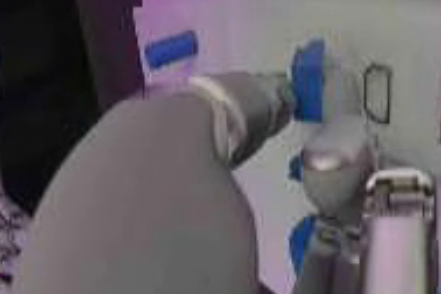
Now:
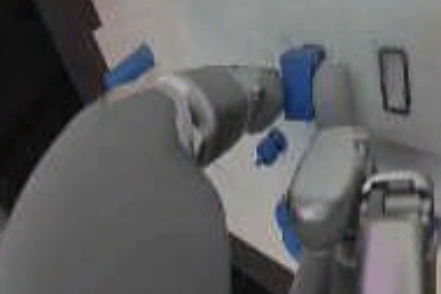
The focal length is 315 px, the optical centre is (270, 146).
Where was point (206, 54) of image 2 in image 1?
[257, 58]
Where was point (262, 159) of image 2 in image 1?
[296, 172]
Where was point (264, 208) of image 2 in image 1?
[276, 231]
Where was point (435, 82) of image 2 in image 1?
out of view
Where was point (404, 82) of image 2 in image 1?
out of view
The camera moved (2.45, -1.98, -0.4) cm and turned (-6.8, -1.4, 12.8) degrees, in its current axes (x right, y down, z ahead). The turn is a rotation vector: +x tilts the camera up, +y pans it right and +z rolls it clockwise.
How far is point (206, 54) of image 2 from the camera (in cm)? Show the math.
Match in image 1: (257, 58)
Lens distortion: too large to triangulate
Depth ~ 19.4 cm
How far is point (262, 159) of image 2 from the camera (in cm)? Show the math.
Match in image 1: (296, 172)
Lens distortion: too large to triangulate
Depth ~ 18.7 cm
